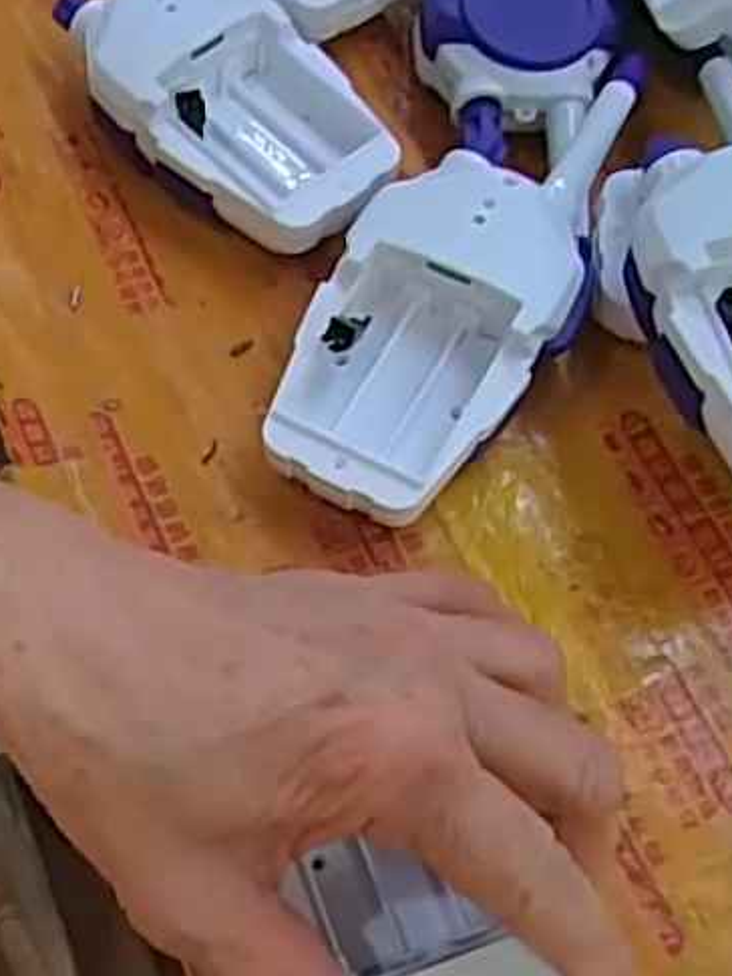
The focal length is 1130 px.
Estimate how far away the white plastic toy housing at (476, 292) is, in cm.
32.9
